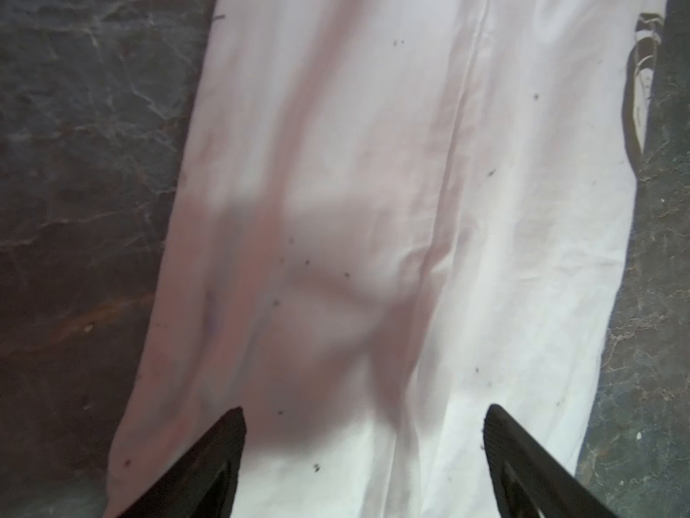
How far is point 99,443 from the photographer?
0.11 meters

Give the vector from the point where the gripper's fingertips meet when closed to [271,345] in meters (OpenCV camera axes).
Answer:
(-0.035, -0.018, 0.025)

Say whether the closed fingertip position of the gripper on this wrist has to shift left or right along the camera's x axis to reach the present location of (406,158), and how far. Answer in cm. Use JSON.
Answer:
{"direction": "right", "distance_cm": 2.0}

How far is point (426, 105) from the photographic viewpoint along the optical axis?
11.9 centimetres

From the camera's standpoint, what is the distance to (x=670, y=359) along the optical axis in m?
0.19

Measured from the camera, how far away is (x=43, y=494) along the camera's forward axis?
10.5 cm

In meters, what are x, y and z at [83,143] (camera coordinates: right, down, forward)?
(-0.086, -0.036, 0.102)

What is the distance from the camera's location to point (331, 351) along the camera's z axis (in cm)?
12.4

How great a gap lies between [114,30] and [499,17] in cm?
14.7

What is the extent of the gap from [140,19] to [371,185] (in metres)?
0.10

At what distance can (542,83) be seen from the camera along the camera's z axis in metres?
0.13

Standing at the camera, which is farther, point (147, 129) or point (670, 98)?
point (670, 98)

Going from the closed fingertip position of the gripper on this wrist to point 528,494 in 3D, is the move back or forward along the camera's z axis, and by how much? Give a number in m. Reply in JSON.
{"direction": "back", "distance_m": 0.026}

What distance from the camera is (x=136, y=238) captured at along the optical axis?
10.8 cm

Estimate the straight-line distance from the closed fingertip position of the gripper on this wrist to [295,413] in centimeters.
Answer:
3.9

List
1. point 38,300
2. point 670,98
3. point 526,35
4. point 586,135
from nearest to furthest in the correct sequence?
point 38,300, point 526,35, point 586,135, point 670,98

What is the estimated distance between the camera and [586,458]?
17.1 cm

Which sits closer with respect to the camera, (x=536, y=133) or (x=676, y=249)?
(x=536, y=133)

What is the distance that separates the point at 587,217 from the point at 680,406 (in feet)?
0.55

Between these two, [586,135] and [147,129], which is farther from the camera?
[586,135]

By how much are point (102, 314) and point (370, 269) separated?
0.10 metres

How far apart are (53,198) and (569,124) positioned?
218mm

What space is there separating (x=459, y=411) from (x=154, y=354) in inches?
5.21

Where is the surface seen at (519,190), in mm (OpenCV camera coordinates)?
(84, -31, 133)

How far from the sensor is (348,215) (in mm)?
119

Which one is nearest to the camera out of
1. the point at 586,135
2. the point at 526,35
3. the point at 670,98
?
the point at 526,35

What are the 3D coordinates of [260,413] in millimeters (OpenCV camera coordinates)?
(-33, 58, 120)
